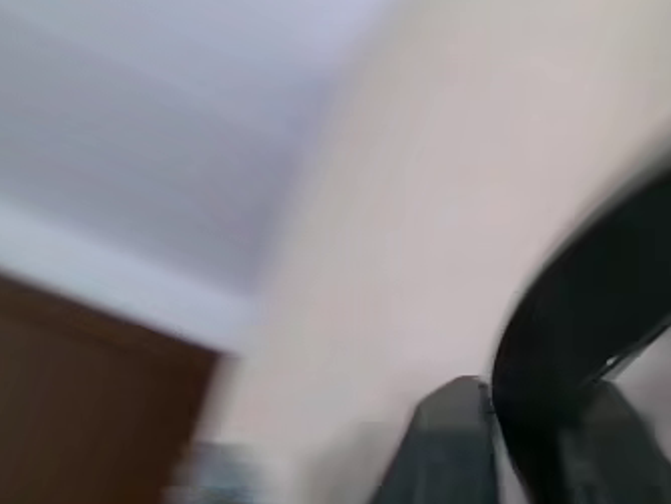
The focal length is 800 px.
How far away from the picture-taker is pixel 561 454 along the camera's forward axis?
7.1 centimetres

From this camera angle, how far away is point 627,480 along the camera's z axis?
0.067 metres

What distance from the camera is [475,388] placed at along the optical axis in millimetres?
90

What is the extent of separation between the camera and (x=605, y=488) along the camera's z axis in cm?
6.6

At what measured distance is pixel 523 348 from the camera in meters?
0.079

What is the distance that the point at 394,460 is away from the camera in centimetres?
7.8

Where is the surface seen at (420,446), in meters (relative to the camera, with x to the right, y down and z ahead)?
(0.009, 0.019, 0.078)

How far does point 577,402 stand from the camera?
0.075 metres

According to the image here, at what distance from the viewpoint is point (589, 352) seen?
7.5 centimetres

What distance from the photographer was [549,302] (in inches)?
3.03

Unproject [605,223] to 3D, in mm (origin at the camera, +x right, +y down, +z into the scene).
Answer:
(26, -3, 75)

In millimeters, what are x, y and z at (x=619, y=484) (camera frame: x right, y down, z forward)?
(25, 21, 67)
